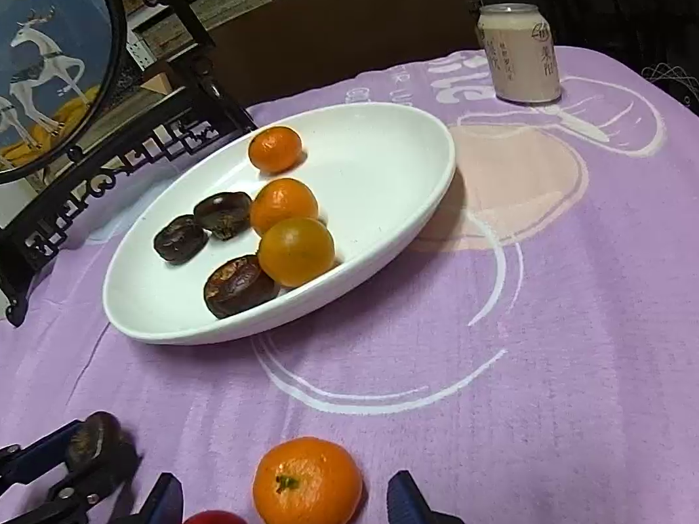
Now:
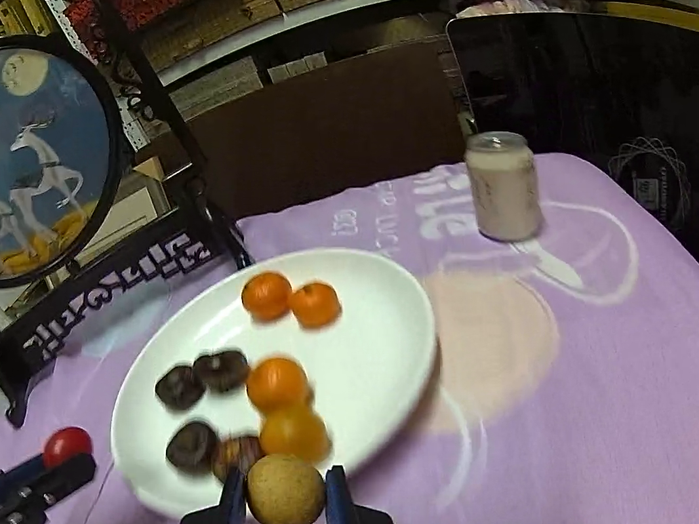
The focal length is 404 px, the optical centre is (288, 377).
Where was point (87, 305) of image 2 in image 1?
[90, 193]
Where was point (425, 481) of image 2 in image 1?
[457, 296]
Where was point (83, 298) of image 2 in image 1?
[86, 185]
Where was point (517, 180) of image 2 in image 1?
[532, 42]
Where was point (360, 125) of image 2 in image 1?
[374, 35]
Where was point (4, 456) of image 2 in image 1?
[4, 357]
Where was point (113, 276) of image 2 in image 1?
[116, 160]
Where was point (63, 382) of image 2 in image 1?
[65, 272]
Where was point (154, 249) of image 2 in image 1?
[159, 130]
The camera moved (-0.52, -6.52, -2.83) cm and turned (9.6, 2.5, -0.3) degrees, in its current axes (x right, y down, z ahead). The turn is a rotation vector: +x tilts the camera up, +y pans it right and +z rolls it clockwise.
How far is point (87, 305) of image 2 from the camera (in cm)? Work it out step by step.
Match in image 1: (90, 193)
Lens distortion: too large to triangulate
Estimated depth ≈ 47.1 cm
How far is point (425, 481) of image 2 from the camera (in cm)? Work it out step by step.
Match in image 1: (457, 296)
Lens distortion: too large to triangulate
Estimated depth ≈ 20.9 cm
